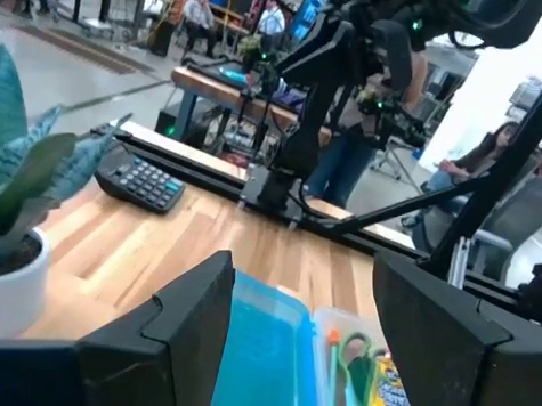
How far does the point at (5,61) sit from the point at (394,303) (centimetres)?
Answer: About 39.0 cm, straight-line.
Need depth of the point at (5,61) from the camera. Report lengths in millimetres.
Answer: About 331 mm from the camera.
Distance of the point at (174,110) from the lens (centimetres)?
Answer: Around 232.0 cm.
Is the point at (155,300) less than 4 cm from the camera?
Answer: Nope
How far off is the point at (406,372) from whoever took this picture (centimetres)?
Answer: 8.5 cm or so.
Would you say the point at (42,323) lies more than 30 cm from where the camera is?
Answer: Yep
